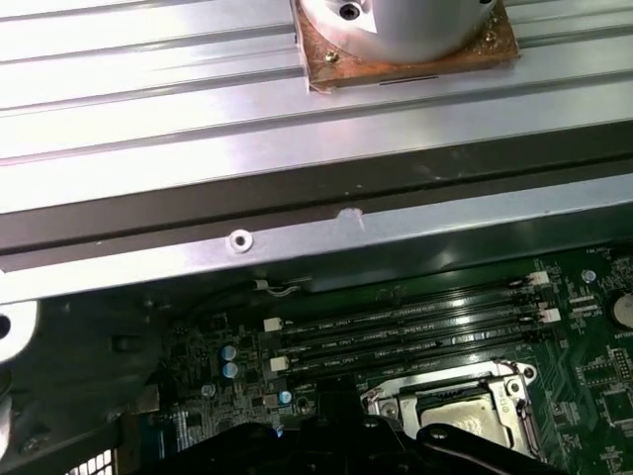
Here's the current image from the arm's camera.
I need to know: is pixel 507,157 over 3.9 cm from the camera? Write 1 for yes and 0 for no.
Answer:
1
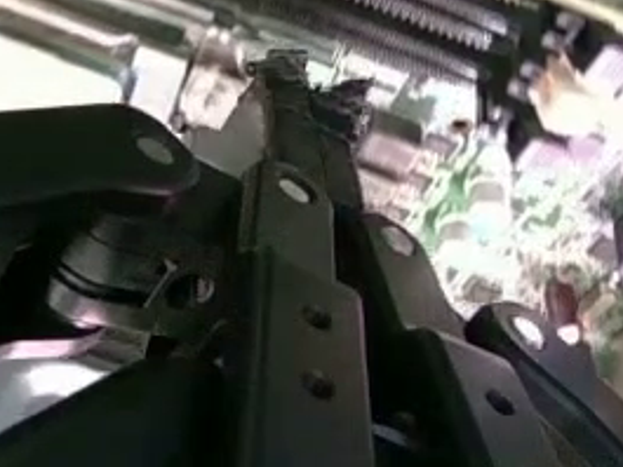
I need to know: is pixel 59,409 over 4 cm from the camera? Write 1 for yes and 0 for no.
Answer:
1
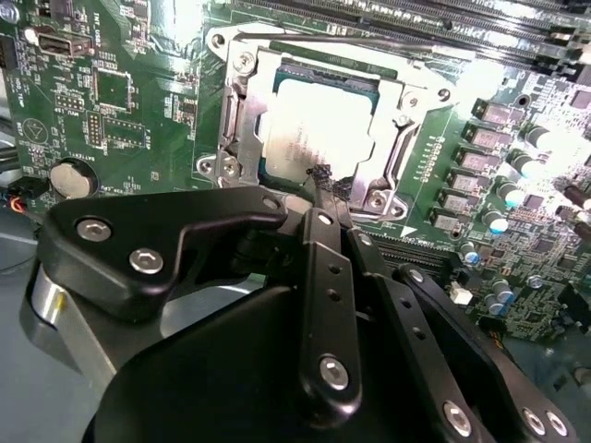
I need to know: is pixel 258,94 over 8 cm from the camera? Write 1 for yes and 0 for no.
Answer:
1
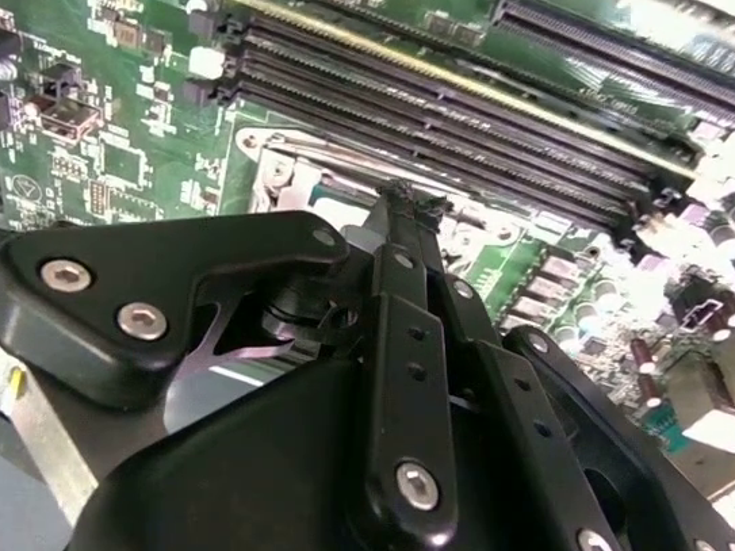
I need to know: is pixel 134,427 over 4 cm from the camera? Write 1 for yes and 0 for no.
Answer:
1
